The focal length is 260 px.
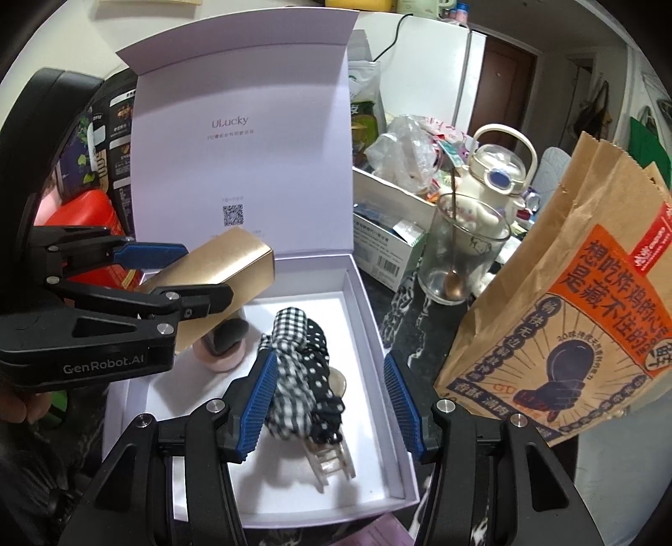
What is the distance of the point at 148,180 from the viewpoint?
18.9 centimetres

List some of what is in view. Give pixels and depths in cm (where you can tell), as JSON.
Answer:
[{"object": "gold box", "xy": [227, 261], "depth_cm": 16.9}, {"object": "cream handled bottle", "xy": [500, 168], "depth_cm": 24.1}, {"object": "spoon", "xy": [453, 285], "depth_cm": 26.4}, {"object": "brown paper bag", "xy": [567, 315]}, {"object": "white gift box", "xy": [370, 328], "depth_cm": 20.6}]

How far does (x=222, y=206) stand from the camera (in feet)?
0.70

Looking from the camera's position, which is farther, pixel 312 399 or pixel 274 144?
pixel 274 144

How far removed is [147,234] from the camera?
207mm

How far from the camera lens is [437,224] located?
240 millimetres

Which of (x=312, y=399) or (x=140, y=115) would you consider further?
(x=140, y=115)

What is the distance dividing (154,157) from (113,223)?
7.5cm

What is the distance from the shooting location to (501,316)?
0.451 feet

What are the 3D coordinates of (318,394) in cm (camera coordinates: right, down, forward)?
(-0.7, 5.9, 13.4)

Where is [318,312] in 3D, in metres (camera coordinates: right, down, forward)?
(-0.014, 0.027, 0.268)

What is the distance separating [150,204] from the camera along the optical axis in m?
0.20

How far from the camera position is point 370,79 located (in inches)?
12.72

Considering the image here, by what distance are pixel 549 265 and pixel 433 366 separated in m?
0.17

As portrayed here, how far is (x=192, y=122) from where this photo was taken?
18.0 centimetres

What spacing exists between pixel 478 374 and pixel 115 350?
0.696ft

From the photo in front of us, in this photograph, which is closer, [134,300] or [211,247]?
[134,300]

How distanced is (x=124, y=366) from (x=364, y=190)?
0.889 ft
